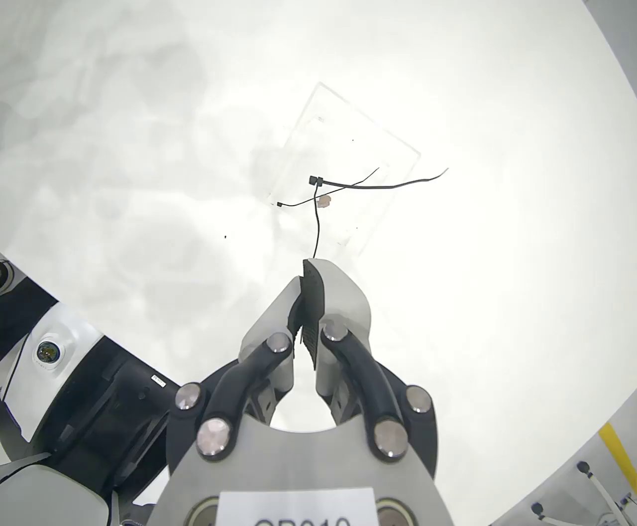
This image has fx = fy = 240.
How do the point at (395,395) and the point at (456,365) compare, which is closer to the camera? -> point at (395,395)
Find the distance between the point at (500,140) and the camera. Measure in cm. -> 23.1
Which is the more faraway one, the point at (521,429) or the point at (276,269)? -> point at (521,429)
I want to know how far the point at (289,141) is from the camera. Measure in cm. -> 21.0
